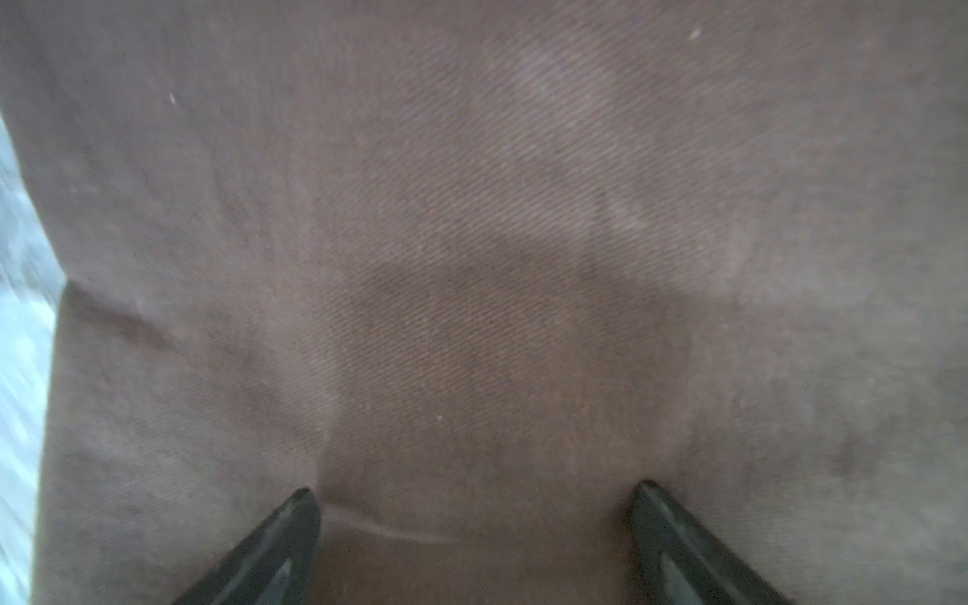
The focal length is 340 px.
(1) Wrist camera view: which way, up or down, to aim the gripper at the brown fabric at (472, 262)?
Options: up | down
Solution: up
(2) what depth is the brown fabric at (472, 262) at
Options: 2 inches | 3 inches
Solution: 3 inches
